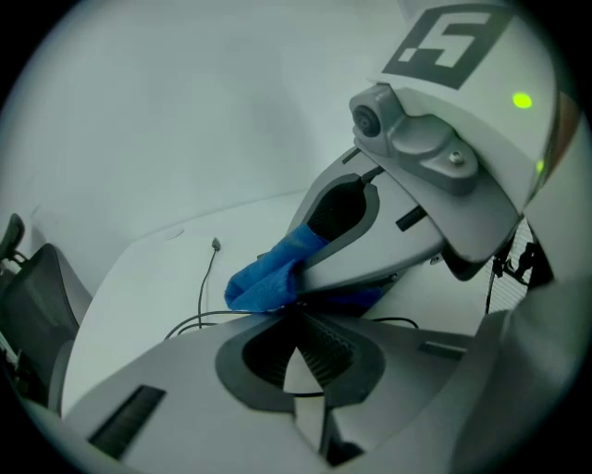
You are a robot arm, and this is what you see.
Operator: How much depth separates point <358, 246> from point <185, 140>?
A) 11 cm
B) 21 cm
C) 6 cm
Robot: B)
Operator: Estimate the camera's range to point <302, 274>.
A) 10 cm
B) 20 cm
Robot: A)
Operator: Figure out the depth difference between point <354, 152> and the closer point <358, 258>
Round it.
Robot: 3 cm
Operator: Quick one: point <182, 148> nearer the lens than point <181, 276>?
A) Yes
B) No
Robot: B)
